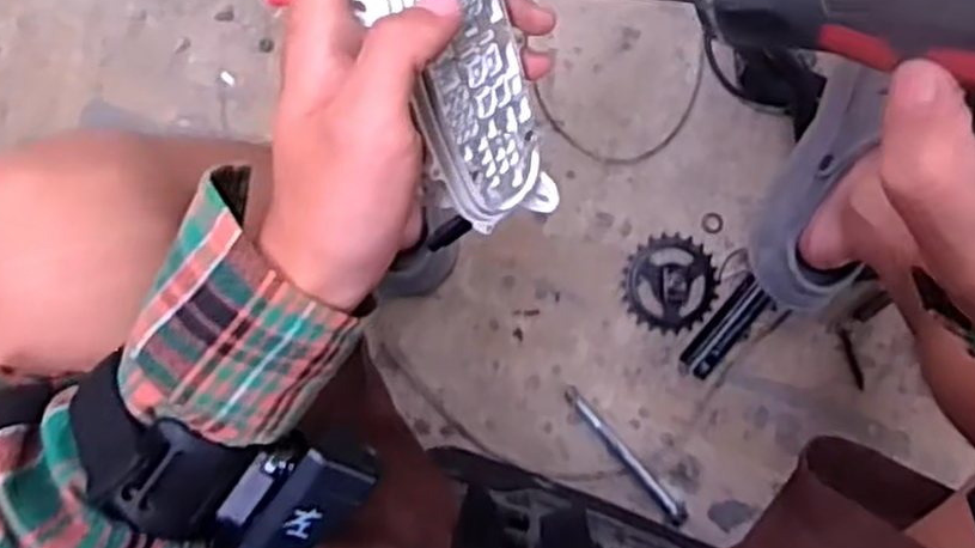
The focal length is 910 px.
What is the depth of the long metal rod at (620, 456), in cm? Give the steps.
Endpoints: (569, 387), (685, 525)
Real span ≈ 15.9 cm
Span in the image = √((685 − 569)² + (525 − 387)²) = 180 px
Distance from the camera = focal length × real span / span in the image = 910 × 15.9 / 180 = 80.4 cm
